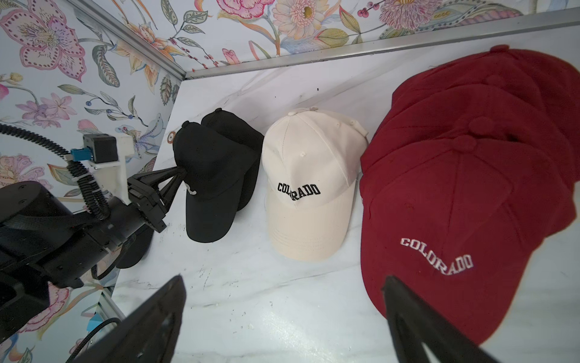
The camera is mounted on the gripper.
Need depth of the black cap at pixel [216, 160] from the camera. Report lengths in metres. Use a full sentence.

The black cap at pixel [216, 160] sits 0.384m from the camera.

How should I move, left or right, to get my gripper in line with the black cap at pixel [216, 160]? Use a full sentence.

Relative to the end effector, the black cap at pixel [216, 160] falls on the left.

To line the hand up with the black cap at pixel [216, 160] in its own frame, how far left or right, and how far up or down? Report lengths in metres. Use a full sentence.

To center the black cap at pixel [216, 160] on the tool axis, the gripper moves 0.130m left and 0.063m down.

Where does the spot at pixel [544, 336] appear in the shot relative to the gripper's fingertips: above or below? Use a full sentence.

The spot at pixel [544, 336] appears below the gripper's fingertips in the shot.

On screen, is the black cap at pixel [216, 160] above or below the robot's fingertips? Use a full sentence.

In the photo, the black cap at pixel [216, 160] is above the robot's fingertips.

